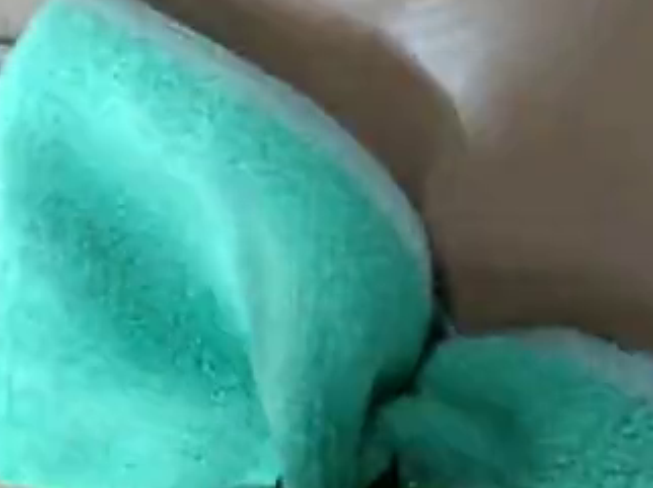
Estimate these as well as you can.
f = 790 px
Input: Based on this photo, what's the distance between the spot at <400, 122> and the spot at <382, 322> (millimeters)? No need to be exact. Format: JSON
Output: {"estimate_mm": 36}
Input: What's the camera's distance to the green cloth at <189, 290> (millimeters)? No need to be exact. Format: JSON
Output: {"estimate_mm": 142}
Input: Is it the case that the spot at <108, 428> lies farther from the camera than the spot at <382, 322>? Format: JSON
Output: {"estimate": true}
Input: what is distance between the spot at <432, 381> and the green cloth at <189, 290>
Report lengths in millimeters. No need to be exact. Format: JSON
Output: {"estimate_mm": 46}
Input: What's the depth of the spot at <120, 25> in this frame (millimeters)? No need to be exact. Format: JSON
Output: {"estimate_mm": 134}
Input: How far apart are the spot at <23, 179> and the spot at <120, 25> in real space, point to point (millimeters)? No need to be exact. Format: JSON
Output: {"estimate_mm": 33}
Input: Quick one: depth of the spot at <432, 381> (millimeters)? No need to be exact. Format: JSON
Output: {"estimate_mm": 135}
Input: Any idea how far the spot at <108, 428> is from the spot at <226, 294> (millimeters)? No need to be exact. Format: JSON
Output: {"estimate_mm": 45}
